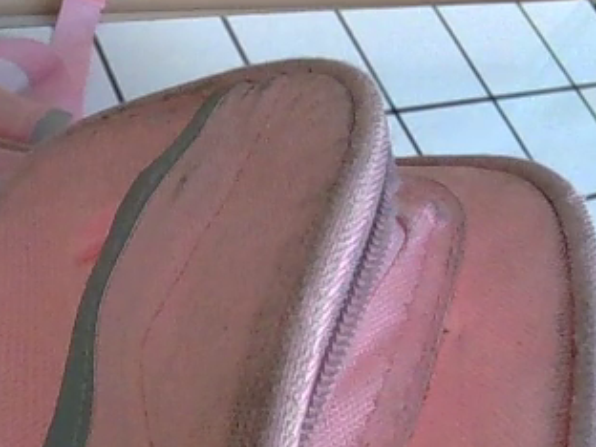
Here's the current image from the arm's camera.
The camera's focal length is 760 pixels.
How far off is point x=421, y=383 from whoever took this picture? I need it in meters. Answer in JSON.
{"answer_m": 0.128}

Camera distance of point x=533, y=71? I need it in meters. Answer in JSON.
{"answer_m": 0.667}

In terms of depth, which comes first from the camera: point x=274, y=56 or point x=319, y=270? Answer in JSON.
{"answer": "point x=319, y=270"}

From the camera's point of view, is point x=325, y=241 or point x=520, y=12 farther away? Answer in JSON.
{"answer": "point x=520, y=12"}

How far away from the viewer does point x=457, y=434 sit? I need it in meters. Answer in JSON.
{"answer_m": 0.119}

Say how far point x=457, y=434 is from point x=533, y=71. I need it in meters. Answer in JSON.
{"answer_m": 0.594}

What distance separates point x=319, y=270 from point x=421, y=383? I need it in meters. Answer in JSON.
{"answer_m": 0.037}

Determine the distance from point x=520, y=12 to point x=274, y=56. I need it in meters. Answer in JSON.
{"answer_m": 0.274}

